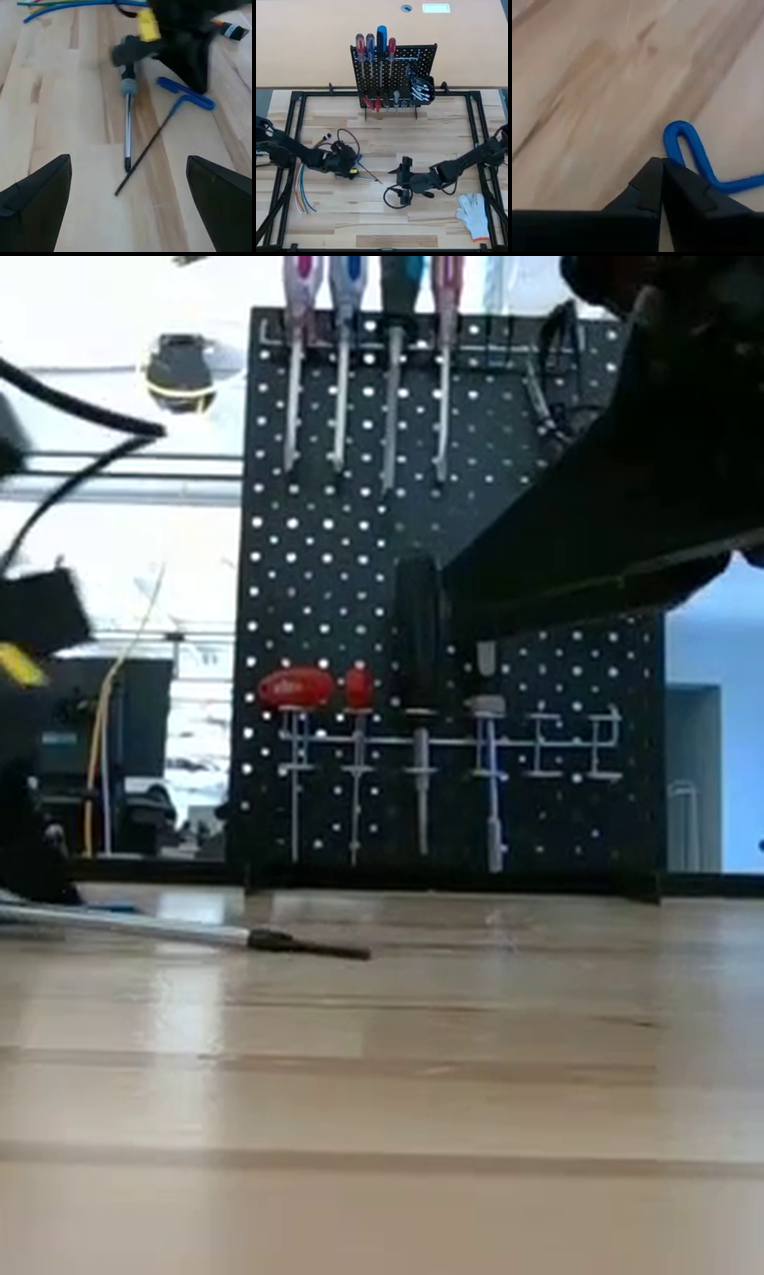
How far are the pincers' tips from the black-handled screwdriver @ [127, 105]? around 6.4 in
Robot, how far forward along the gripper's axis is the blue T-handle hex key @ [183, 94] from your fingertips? around 7.4 in
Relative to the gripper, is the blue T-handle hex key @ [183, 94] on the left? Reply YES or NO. NO
